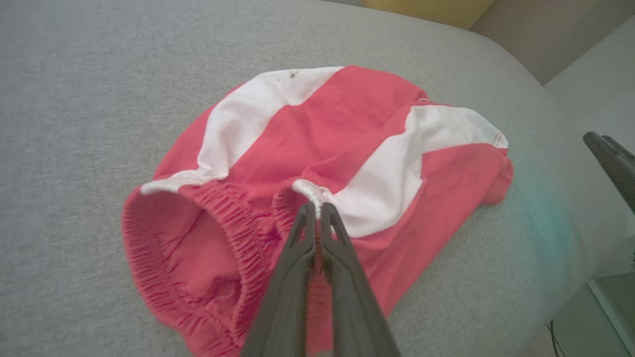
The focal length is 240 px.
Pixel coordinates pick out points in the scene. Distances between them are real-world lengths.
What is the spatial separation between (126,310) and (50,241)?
0.054 meters

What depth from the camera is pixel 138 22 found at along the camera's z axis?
202 mm

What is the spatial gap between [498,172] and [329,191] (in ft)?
0.563

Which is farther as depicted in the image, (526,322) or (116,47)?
(526,322)

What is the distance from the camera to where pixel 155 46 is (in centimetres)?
19.3

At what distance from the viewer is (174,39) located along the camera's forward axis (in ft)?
0.665

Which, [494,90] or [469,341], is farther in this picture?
[494,90]

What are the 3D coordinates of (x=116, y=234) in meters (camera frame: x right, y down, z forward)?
(-0.110, 0.025, 0.129)

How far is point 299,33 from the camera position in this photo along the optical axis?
26.2 cm

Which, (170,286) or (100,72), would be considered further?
(100,72)

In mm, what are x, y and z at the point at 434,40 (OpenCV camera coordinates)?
(185, -236, 374)

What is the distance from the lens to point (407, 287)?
0.150 meters

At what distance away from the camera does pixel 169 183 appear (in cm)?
11.5

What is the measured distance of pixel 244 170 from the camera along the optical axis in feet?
0.453

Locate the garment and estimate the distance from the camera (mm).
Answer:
(317, 148), 154 mm

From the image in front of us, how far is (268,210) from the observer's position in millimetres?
134

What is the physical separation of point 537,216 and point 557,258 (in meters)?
0.051

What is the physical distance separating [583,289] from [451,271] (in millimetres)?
216
